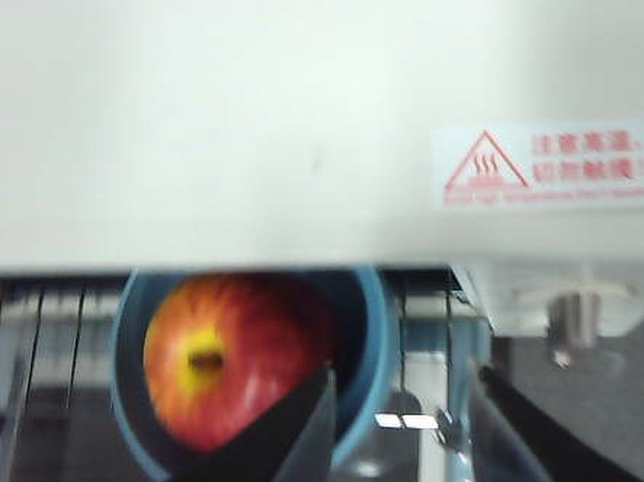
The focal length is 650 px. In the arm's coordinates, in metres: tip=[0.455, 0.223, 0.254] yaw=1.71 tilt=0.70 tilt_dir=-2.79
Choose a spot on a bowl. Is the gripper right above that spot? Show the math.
Bowl: pixel (368, 330)
Where the gripper would land: (428, 397)
Offset right in the picture ≈ -0.035 m
Offset up in the picture ≈ 0.034 m
Picture right, in the arm's axes = (cos(yaw), sin(yaw)) = (cos(1.71), sin(1.71)) = (-0.139, 0.990)
Picture up, in the arm's axes = (-sin(yaw), cos(yaw)) = (-0.990, -0.139)
Move = offset right × picture right + offset up × picture up = -0.035 × (-0.139, 0.990) + 0.034 × (-0.990, -0.139) = (-0.029, -0.039) m
New position = tip + move = (0.455, 0.223) + (-0.029, -0.039) = (0.426, 0.184) m
Distance to move = √((-0.029)² + (-0.039)²) = 0.049 m
Lined up (within 0.02 m)? 0.049 ≥ 0.02, so no
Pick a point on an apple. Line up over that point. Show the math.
Apple: pixel (228, 360)
Where the gripper would land: (428, 397)
Offset right in the picture ≈ -0.083 m
Offset up in the picture ≈ 0.021 m
Picture right, in the arm's axes = (cos(yaw), sin(yaw)) = (cos(1.71), sin(1.71)) = (-0.139, 0.990)
Picture up, in the arm's axes = (-sin(yaw), cos(yaw)) = (-0.990, -0.139)
Move = offset right × picture right + offset up × picture up = -0.083 × (-0.139, 0.990) + 0.021 × (-0.990, -0.139) = (-0.009, -0.085) m
New position = tip + move = (0.455, 0.223) + (-0.009, -0.085) = (0.446, 0.138) m
Distance to move = √((-0.009)² + (-0.085)²) = 0.085 m
Lined up already (within 0.02 m)? 0.085 ≥ 0.02, so no
